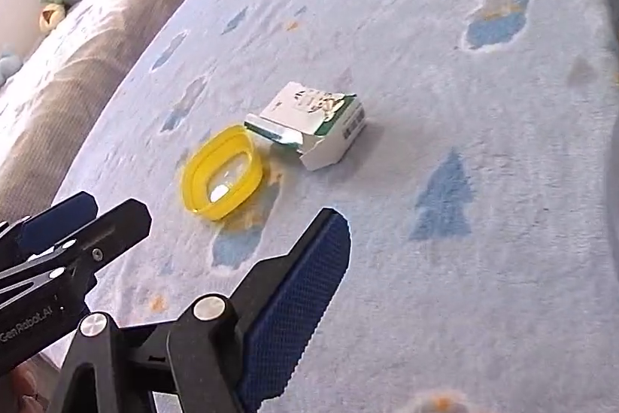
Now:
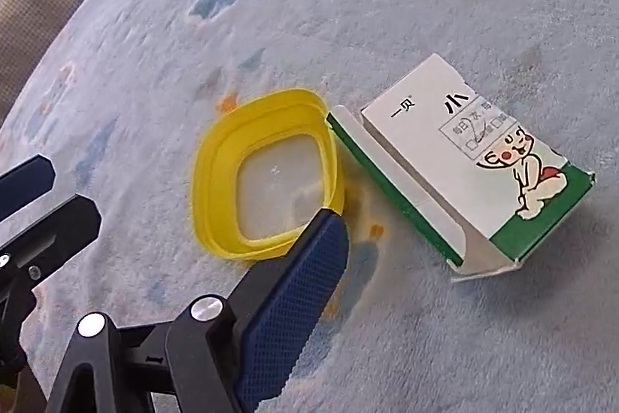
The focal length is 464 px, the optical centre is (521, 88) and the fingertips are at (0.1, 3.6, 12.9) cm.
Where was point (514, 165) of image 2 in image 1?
[323, 105]
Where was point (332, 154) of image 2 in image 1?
[254, 151]
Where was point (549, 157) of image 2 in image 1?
[337, 97]
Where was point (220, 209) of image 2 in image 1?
[200, 200]
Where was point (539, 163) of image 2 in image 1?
[333, 100]
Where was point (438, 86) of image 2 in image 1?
[292, 92]
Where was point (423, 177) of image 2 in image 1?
[283, 124]
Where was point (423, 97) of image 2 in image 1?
[285, 98]
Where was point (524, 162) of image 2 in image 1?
[327, 103]
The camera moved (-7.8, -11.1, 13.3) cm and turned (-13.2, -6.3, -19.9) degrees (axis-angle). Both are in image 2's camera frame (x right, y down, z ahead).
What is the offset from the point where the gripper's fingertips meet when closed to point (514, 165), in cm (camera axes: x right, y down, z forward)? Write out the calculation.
Same point in image 1: (323, 105)
Lens distortion: noticeable, but triangulation still works here
With the camera's turn undone = (323, 105) rotated by (13.2, 6.3, 19.9) degrees = (399, -60)
Disparity in y = -60 - 165 = -225 px
Pixels from centre = -60 - 88 = -148 px
Depth = (focal length × move down - pixels from centre × move ahead) / disparity = (464 × (-11.1) - (-148) × 13.3) / (-225) = (-5150.4 - (-1968.4)) / (-225) = -3182 / (-225) = 14.1 cm
Right of the camera = (x - centre x) × depth / focal length = (514 - 521) × 14.1 / 464 = -0.2 cm
Down from the camera = (y - centre y) × depth / focal length = (165 - 88) × 14.1 / 464 = 2.3 cm
Offset = (right, down, depth) - fingertips = (-0.2, 2.3, 14.1) - (0.1, 3.6, 12.9) = (-0.3, -1.3, 1.2) cm
Is that point where the fingertips would close? maybe
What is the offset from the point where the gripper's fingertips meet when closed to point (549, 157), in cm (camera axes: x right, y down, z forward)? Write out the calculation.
Same point in image 1: (337, 97)
Lens distortion: small
With the camera's turn undone = (337, 97) rotated by (13.2, 6.3, 19.9) degrees = (414, -63)
Disparity in y = -63 - 157 = -220 px
Pixels from centre = -63 - 88 = -151 px
Depth = (focal length × move down - pixels from centre × move ahead) / disparity = (464 × (-11.1) - (-151) × 13.3) / (-220) = (-5150.4 - (-2008.3)) / (-220) = -3142.1 / (-220) = 14.3 cm
Right of the camera = (x - centre x) × depth / focal length = (549 - 521) × 14.3 / 464 = 0.9 cm
Down from the camera = (y - centre y) × depth / focal length = (157 - 88) × 14.3 / 464 = 2.1 cm
Offset = (right, down, depth) - fingertips = (0.9, 2.1, 14.3) - (0.1, 3.6, 12.9) = (0.8, -1.5, 1.4) cm
Is that point where the fingertips would close? no
